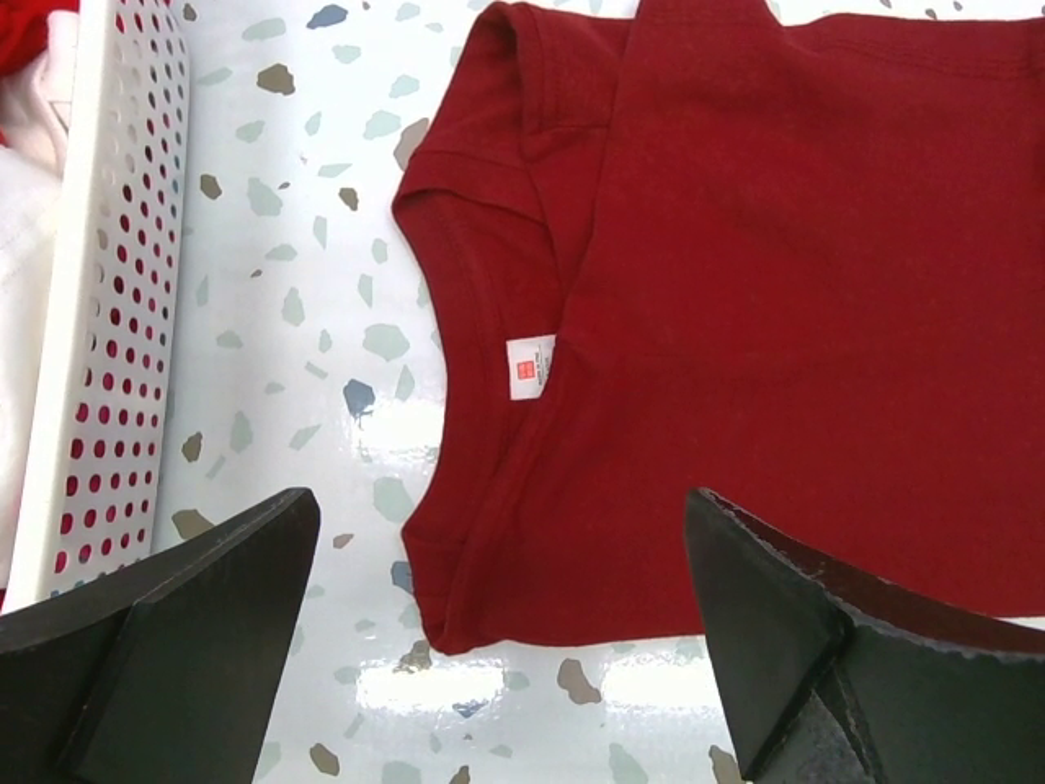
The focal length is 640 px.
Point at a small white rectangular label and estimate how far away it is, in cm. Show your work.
Location: (528, 351)
Edge pixels: (530, 338), (530, 399)
Apparent size = 399 − 338 = 61 px
Real size ≈ 2.5 cm
Depth = focal length × real size / apparent size = 640 × 2.5 / 61 = 26.2 cm
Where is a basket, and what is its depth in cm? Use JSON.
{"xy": [92, 472], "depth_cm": 20.7}
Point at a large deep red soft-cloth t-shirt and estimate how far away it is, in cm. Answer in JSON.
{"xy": [789, 294], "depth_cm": 25.3}
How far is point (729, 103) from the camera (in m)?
0.266
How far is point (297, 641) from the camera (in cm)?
25.0
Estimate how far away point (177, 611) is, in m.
0.088
